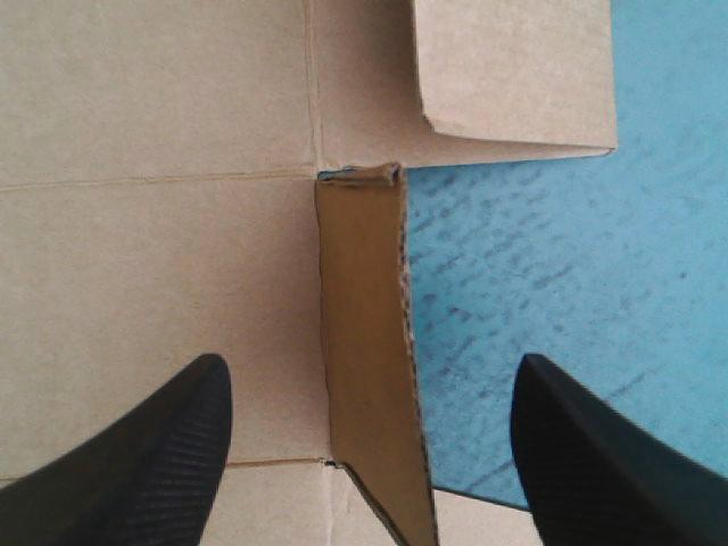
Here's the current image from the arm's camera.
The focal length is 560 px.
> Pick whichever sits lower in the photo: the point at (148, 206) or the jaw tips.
the jaw tips
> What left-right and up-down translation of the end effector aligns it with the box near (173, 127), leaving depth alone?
66mm to the left; 43mm up
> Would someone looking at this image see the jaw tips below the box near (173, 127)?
yes
